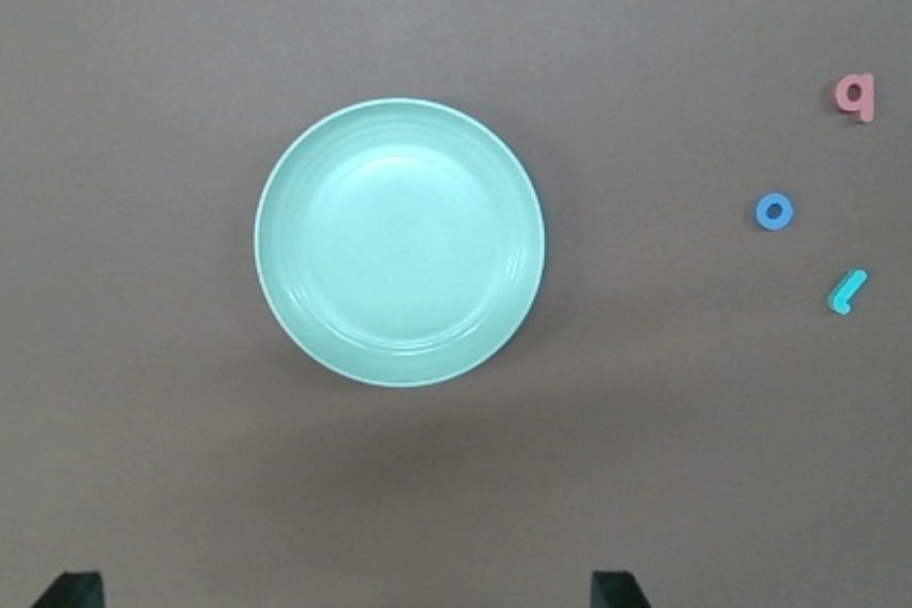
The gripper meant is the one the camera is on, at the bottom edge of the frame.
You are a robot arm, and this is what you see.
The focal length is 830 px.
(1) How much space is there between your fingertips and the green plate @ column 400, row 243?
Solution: 42.5cm
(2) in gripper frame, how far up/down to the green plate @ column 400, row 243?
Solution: up by 5.1cm
